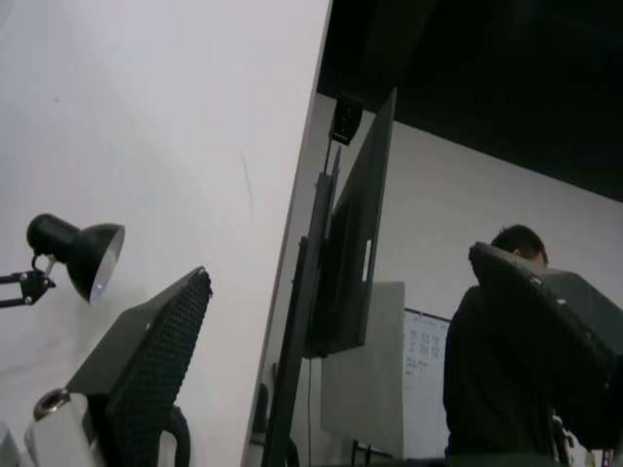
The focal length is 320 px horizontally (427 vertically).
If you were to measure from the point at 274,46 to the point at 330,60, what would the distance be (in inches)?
80.82

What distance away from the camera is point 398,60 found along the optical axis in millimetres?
2541

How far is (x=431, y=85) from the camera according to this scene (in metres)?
2.887

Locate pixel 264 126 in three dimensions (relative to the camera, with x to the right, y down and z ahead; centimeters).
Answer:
(-12.7, -22.2, 85.6)

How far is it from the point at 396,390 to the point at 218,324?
3.668 feet

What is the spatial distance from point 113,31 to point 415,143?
2.738m

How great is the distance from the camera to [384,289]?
1.577 metres

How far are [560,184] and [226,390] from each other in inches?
151.99

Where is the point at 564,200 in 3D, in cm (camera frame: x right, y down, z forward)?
(263.0, -27.5, 324.4)

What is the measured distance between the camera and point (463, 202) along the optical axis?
119.77 inches

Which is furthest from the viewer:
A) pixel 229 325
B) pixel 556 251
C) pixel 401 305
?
pixel 556 251

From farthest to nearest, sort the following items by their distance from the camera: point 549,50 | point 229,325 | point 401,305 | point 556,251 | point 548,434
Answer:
point 556,251 → point 549,50 → point 401,305 → point 548,434 → point 229,325

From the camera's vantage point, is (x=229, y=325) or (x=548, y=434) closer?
(x=229, y=325)

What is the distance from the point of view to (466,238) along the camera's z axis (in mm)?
2970

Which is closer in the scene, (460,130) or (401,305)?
(401,305)

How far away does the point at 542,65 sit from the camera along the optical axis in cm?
260.4

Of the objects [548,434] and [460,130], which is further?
[460,130]

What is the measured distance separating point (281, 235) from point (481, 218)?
2828 millimetres

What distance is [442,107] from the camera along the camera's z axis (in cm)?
305.0

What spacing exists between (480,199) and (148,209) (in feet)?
10.181

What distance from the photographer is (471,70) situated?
2.731 m

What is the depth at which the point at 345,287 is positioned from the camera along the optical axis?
79.5cm

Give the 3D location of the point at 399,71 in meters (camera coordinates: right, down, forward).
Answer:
(0.732, -1.026, 2.617)
